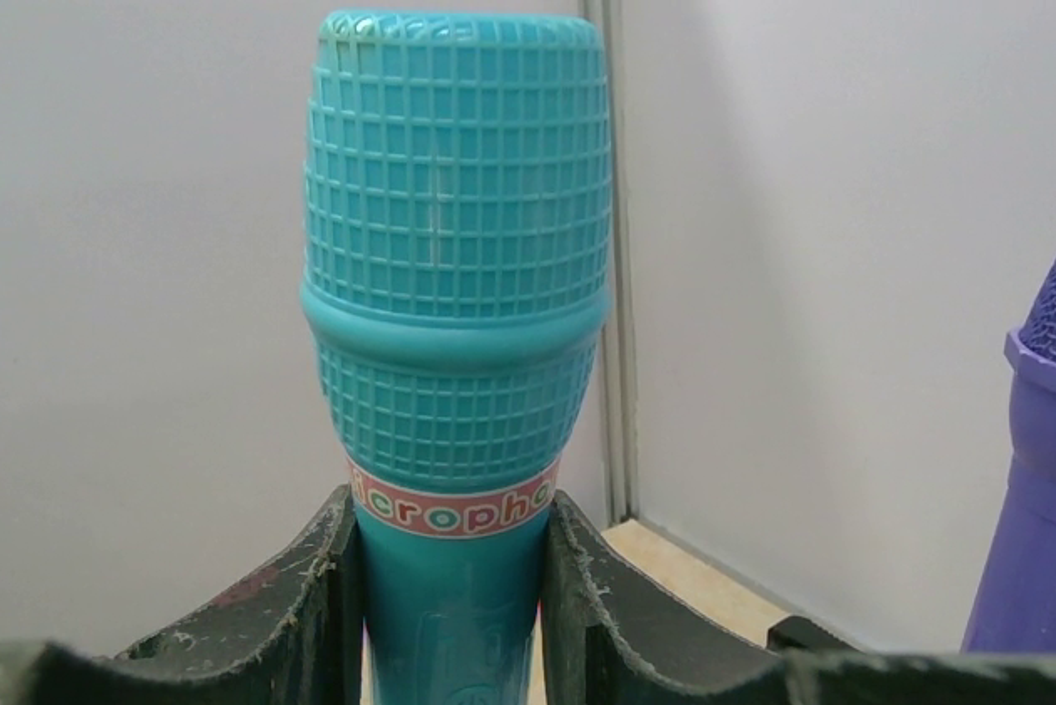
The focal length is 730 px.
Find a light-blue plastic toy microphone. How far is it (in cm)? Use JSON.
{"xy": [457, 183], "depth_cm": 8.5}
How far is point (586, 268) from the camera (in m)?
0.10
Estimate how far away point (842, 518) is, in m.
0.65
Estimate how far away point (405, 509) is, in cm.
11.1
